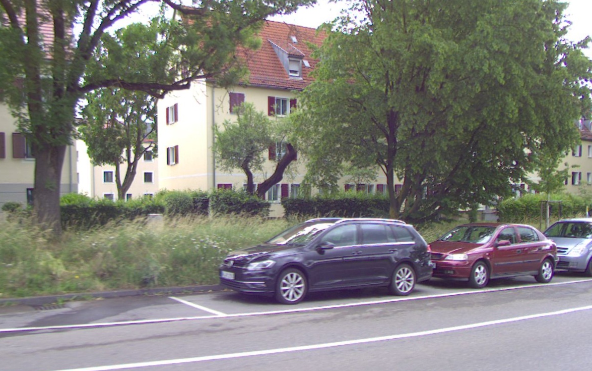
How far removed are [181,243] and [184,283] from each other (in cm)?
150

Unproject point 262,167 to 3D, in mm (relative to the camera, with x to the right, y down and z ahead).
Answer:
(-2395, -1147, 34060)

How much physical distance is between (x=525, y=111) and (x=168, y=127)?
25581 mm

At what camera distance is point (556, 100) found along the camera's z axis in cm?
1810

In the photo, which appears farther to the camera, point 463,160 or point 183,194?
point 183,194

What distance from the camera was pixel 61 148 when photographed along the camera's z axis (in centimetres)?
1454

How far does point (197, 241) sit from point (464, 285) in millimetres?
5949

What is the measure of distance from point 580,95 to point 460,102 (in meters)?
3.96

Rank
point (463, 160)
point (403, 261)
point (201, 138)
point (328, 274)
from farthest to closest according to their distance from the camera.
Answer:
point (201, 138)
point (463, 160)
point (403, 261)
point (328, 274)

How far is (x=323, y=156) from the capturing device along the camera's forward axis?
2015 cm

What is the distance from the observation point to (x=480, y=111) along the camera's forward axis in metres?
18.1

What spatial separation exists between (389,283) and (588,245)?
803 cm

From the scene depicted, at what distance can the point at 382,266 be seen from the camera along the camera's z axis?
390 inches

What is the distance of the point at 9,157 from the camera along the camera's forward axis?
2420cm

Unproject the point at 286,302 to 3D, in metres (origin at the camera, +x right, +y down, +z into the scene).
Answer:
(-0.18, 1.92, 8.48)

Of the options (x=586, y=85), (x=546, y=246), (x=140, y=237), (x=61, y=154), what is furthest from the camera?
(x=586, y=85)

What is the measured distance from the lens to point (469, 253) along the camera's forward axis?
11.6 m

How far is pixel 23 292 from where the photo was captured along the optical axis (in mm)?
7866

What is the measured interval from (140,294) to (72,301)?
1.41 meters

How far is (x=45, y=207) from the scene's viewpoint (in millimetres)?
13934

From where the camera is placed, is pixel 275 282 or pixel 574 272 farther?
pixel 574 272

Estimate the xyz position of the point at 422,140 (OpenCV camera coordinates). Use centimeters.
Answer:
(444, -151, 1874)
